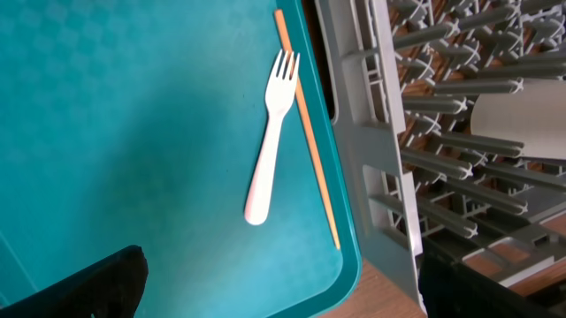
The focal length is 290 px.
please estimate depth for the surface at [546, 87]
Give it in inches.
9.1 inches

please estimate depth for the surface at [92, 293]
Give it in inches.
2.7 inches

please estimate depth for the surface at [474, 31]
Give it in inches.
11.1 inches

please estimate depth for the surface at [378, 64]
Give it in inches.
6.9 inches

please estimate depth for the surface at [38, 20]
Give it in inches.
8.2 inches

